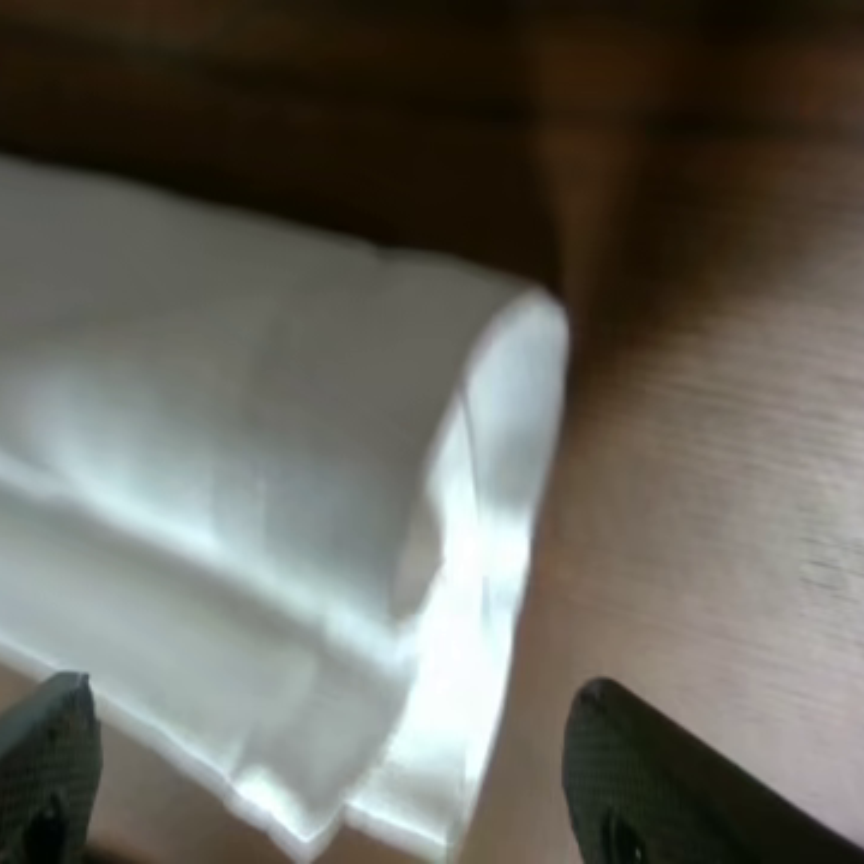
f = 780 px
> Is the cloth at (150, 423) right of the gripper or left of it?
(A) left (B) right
A
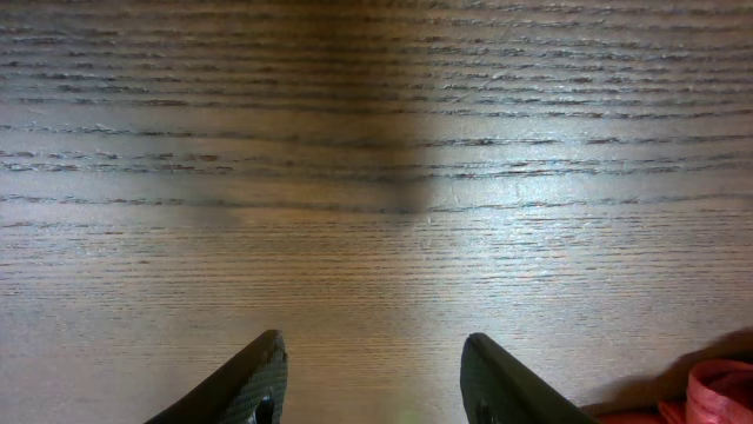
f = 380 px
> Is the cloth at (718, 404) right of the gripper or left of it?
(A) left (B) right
B
